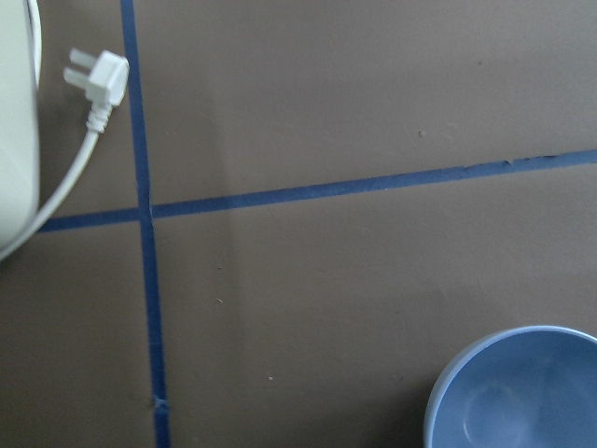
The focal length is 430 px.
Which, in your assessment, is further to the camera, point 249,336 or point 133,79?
point 133,79

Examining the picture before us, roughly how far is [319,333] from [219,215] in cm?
10.9

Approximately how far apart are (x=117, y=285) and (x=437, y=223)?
231 mm

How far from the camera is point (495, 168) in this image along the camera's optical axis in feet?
1.03

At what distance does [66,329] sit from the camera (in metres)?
0.30

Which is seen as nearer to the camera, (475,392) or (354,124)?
(475,392)

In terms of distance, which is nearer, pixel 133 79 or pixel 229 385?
pixel 229 385

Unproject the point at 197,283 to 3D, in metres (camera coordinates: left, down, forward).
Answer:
(0.071, 0.040, 0.305)

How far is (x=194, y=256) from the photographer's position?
30.7 cm

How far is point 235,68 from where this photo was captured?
0.32m

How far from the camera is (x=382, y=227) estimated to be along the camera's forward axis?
0.31 m

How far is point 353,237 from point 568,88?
0.20m

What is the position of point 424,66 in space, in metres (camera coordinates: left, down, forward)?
(-0.093, -0.119, 0.322)

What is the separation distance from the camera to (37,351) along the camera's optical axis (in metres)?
0.30

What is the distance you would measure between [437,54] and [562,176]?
0.415 feet

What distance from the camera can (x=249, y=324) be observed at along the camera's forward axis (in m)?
0.30

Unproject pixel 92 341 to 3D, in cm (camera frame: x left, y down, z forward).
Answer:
(14.3, 8.0, 30.1)

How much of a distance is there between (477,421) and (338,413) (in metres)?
0.09

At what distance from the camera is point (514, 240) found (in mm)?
307

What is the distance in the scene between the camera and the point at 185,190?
0.31 m

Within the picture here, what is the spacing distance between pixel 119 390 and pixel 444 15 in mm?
358
